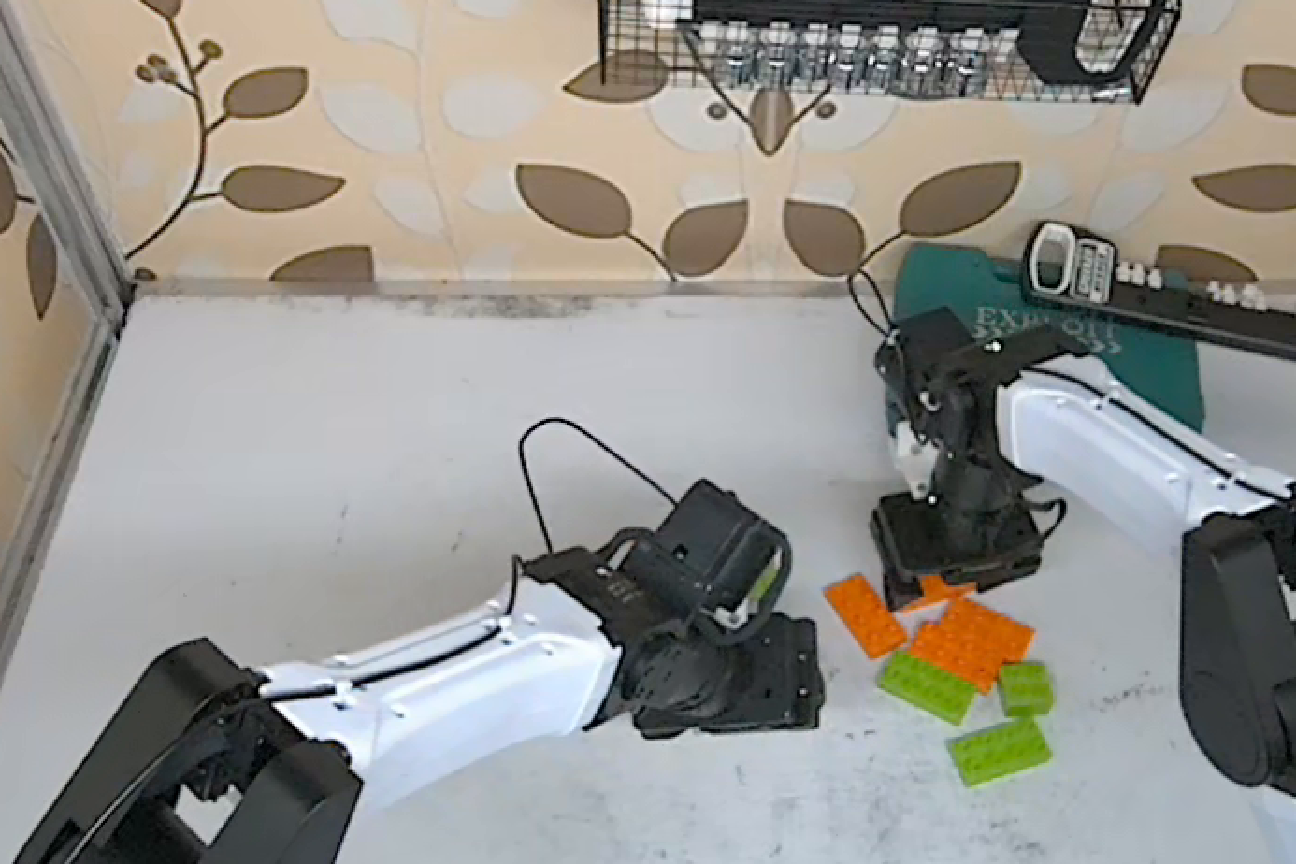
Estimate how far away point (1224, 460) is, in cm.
67.1
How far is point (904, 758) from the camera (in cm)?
94.9
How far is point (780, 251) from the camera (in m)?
1.237
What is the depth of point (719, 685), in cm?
77.7
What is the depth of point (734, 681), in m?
0.793
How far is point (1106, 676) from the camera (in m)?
0.988
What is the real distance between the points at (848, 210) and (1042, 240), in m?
0.168
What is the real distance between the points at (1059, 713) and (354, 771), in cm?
61.8
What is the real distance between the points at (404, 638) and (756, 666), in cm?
29.2
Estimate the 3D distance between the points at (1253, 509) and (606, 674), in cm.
30.8
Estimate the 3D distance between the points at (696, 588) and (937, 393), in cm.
20.5
